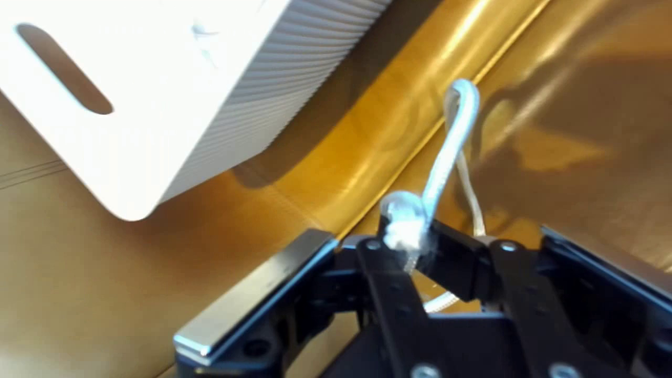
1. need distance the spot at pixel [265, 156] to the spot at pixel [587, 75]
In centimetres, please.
27.2
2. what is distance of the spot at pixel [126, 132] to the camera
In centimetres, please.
27.5
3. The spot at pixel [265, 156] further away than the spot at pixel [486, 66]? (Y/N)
Y
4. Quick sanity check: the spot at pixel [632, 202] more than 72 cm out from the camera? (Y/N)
N
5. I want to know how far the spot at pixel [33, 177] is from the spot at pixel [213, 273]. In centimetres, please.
15.6
